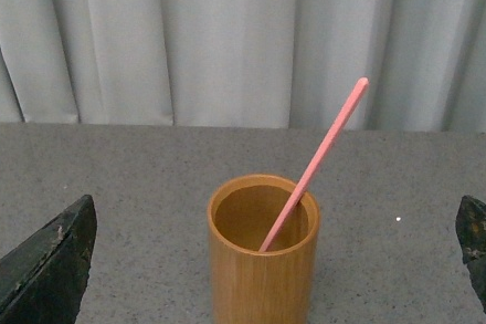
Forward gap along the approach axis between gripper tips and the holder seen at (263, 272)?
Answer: 12.2 cm
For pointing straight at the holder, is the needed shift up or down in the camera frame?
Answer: down
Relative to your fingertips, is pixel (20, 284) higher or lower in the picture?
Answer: lower
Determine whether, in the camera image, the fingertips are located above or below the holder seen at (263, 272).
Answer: above
